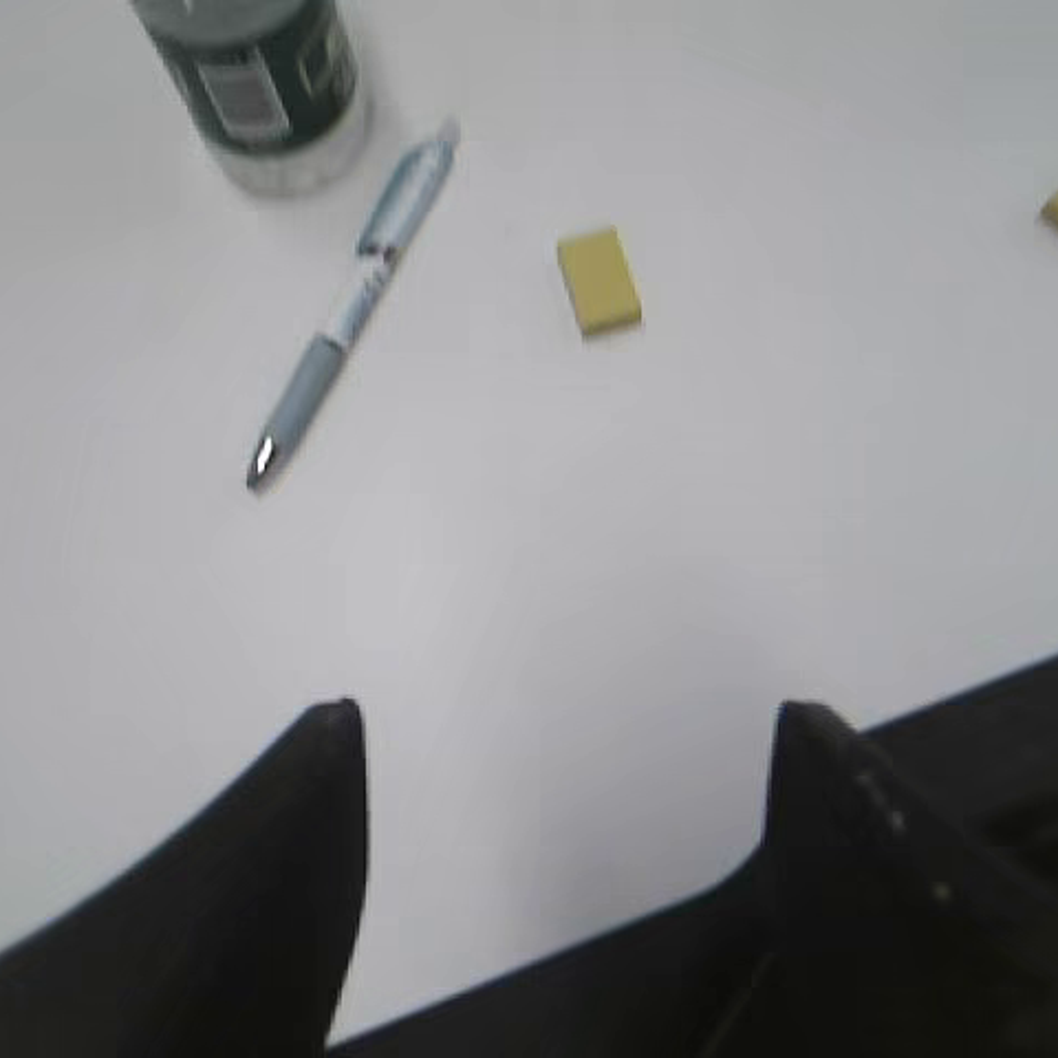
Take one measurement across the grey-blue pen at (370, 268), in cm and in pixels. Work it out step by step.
Physical size ~ 15.1 cm
Opposite edges: (252, 489), (449, 122)
Size in pixels = sqrt((449 - 252)**2 + (489 - 122)**2) = 417 px
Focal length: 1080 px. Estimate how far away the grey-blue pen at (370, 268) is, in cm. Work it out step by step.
Depth = focal length * physical size / size in pixels = 1080 * 15.1 / 417 = 39.1 cm
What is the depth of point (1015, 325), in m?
0.364
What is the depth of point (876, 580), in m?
0.341
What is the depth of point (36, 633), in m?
0.345
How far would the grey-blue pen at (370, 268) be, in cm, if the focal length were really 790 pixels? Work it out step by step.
Depth = focal length * physical size / size in pixels = 790 * 15.1 / 417 = 28.6 cm
